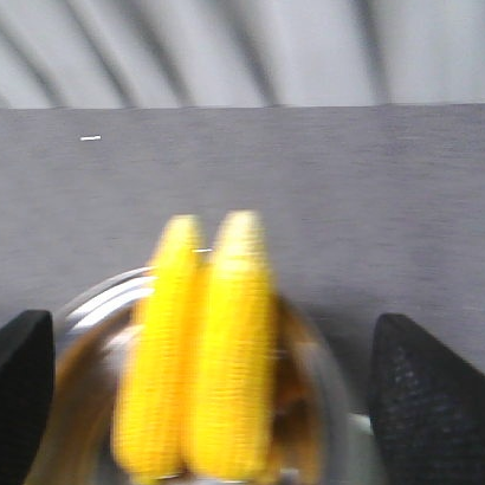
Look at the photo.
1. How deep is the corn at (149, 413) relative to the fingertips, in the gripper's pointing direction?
206mm.
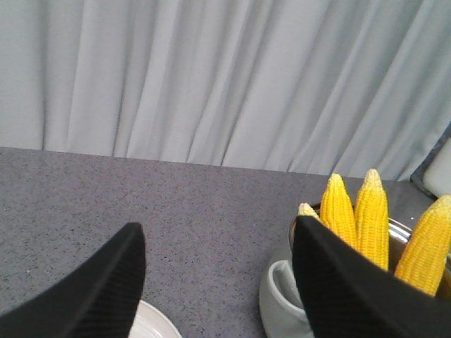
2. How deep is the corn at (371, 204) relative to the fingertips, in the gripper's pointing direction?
321mm.
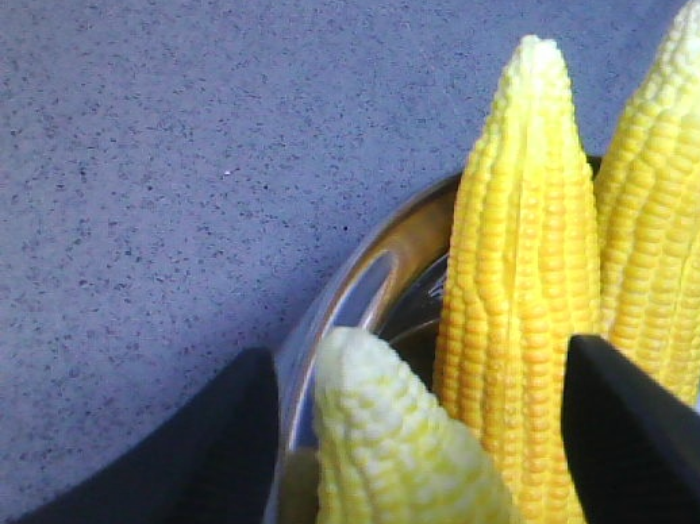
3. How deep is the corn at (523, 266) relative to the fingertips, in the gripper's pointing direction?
68mm.
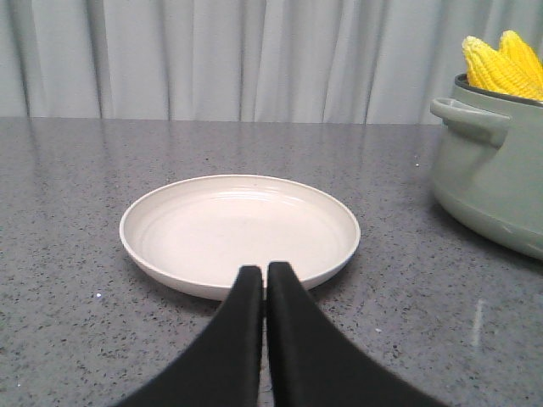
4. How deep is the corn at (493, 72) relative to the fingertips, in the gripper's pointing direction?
291mm.
